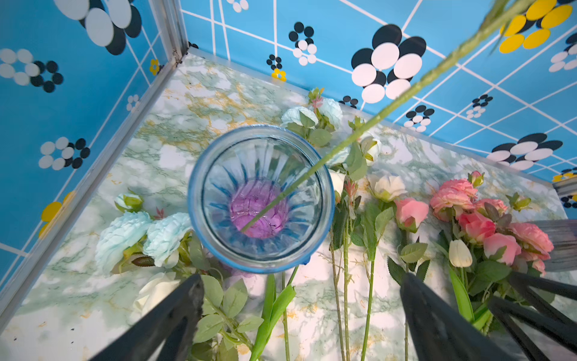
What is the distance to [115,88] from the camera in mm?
354

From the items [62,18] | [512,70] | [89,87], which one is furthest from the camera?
[512,70]

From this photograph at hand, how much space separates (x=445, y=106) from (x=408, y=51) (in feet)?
0.62

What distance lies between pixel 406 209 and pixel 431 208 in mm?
123

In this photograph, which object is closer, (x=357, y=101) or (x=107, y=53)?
(x=107, y=53)

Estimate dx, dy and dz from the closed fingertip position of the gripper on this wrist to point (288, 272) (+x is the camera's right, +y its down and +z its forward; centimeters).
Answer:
(-1.5, 10.7, 23.5)

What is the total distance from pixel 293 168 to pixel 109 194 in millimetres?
307

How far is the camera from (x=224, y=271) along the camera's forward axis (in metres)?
0.29

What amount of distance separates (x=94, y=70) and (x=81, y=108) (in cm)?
5.8

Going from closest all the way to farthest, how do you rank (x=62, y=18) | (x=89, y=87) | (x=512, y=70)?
(x=62, y=18), (x=89, y=87), (x=512, y=70)

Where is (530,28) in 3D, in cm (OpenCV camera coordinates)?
(41.3, -23.4, 35.5)

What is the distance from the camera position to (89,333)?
0.24 m

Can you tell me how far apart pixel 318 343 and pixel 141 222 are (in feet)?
0.96

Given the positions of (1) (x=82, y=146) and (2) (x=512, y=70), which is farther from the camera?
(2) (x=512, y=70)

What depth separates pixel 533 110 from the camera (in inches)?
18.96

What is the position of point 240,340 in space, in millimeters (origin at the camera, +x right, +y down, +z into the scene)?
(-73, 203, 255)

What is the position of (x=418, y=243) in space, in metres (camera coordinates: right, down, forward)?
(0.221, 0.127, 0.370)

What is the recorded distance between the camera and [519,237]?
15.41 inches

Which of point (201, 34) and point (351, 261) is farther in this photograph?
point (201, 34)

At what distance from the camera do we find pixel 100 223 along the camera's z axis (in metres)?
0.28

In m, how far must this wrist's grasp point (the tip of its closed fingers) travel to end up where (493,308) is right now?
0.22

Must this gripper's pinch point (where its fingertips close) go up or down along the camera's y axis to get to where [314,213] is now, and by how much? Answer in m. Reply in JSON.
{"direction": "up", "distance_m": 0.019}

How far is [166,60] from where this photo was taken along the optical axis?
0.46 metres

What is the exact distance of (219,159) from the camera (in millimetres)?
146

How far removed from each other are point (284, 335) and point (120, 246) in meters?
0.24

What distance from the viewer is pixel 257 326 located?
26.8cm

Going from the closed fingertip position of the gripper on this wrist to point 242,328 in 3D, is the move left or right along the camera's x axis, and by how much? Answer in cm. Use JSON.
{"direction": "left", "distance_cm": 7.1}
